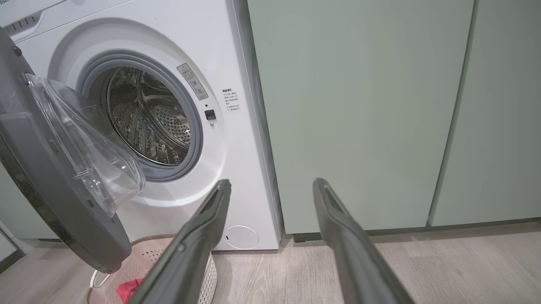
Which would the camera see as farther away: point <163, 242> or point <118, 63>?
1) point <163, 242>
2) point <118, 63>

1

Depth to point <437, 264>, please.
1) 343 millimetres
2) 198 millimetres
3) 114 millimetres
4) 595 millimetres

4

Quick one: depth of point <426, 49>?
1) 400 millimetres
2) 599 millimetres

1

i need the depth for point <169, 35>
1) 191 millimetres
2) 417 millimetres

2

